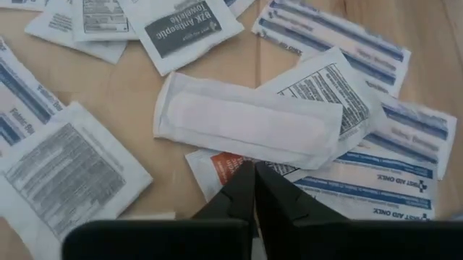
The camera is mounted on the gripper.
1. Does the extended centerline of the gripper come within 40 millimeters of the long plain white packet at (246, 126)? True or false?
True
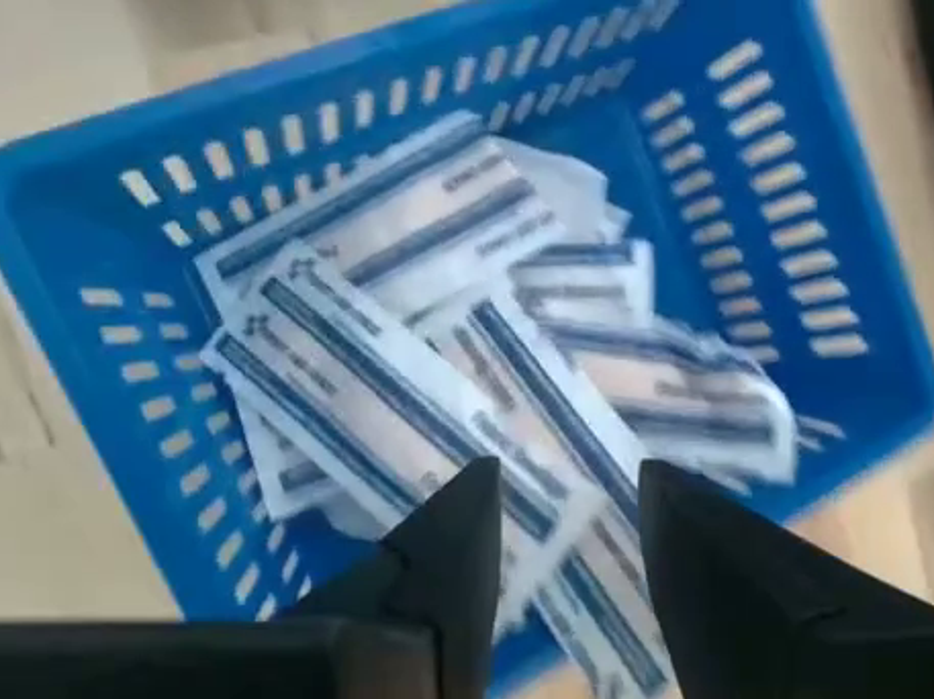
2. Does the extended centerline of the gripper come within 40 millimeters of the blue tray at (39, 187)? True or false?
False
